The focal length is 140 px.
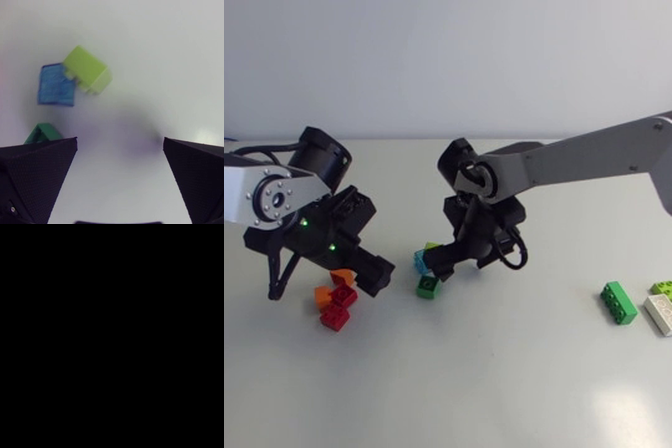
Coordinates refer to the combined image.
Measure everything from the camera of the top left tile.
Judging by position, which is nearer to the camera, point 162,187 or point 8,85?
point 162,187

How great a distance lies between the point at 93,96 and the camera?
0.127m

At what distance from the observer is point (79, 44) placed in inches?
5.13

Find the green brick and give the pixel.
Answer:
(42, 132)

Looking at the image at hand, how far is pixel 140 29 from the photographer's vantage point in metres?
0.123

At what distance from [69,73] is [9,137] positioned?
0.119 m

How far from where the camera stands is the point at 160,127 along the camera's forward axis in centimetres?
11.9

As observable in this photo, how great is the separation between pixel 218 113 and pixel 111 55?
4.73 inches

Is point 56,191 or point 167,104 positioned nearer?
point 56,191

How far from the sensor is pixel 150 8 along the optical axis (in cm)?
12.2

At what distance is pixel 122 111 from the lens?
0.123m

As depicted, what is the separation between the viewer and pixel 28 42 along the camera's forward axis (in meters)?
0.140

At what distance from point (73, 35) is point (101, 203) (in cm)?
17.8

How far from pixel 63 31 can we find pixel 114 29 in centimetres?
5.7

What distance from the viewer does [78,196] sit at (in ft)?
0.416

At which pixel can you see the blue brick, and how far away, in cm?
(57, 85), 10.7 cm

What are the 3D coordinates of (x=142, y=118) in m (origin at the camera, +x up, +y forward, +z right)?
(-0.006, 0.121, 0.026)

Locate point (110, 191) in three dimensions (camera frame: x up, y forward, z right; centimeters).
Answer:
(-7.7, 12.3, -0.3)

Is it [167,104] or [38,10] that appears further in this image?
[38,10]
